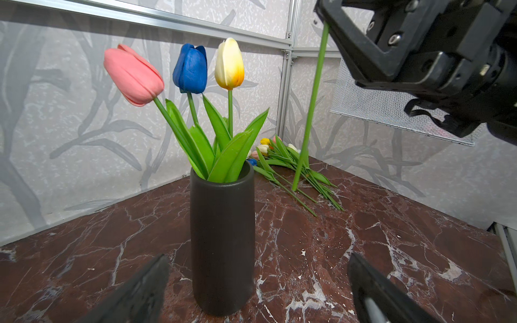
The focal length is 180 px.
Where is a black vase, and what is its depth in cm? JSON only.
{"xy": [221, 202], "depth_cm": 18.9}
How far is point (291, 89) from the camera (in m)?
0.81
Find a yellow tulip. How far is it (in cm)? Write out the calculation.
Pixel: (229, 63)
Edge pixels: (215, 64), (243, 64)
Span in the image = 243 - 215 = 28 px
True span: about 2.9 cm
Depth = focal length * true span / span in the image = 180 * 2.9 / 28 = 18.6 cm
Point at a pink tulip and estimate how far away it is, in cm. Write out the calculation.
Pixel: (137, 79)
Edge pixels: (116, 85), (146, 60)
Span in the image = sqrt((146 - 116)^2 + (85 - 60)^2) = 39 px
True span: about 3.2 cm
Depth = focal length * true span / span in the image = 180 * 3.2 / 39 = 14.8 cm
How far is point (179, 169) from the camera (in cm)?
59.5
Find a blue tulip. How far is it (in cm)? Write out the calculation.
Pixel: (189, 74)
Edge pixels: (175, 67), (207, 69)
Span in the image = sqrt((207 - 175)^2 + (69 - 67)^2) = 32 px
True span: about 3.0 cm
Depth = focal length * true span / span in the image = 180 * 3.0 / 32 = 16.9 cm
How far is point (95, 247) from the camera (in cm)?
34.9
